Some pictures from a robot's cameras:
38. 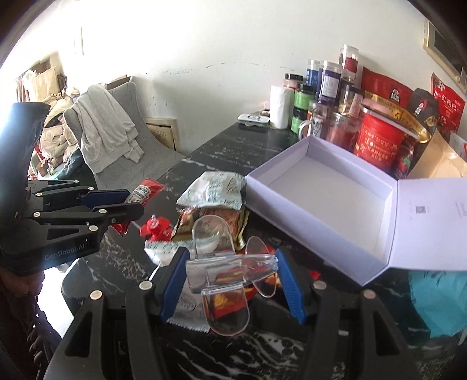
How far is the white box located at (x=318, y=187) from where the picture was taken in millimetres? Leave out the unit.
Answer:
331
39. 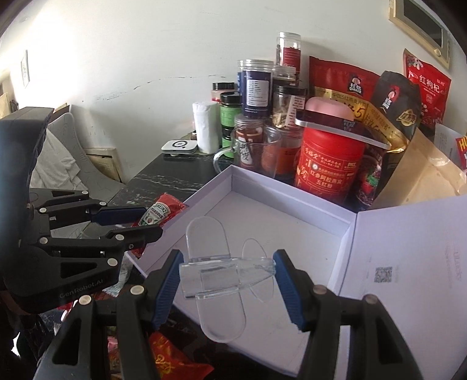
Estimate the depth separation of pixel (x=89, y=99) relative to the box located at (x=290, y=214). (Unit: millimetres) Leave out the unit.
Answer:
359
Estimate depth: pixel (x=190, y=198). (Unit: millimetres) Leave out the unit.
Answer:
281
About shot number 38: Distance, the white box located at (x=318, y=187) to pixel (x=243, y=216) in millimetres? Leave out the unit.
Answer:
177
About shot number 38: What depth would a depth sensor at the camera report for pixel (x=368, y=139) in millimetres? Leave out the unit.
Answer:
295
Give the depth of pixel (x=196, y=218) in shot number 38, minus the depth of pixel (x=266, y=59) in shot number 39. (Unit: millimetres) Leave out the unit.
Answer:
-207
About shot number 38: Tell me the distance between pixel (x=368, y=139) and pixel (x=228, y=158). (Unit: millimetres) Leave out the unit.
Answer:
329
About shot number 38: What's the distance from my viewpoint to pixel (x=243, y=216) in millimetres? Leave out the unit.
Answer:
263
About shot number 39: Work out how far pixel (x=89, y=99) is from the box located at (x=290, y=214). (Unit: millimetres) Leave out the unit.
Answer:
1057
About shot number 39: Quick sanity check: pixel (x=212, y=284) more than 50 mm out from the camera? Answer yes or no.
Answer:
Yes
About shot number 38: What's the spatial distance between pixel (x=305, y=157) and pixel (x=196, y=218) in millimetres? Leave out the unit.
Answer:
318
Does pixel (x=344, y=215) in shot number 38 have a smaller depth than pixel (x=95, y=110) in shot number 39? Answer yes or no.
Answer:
Yes
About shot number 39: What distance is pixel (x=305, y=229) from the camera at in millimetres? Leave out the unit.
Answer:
299
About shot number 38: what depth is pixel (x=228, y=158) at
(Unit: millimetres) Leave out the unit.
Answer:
414
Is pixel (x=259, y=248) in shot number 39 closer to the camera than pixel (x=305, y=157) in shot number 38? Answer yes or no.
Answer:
Yes
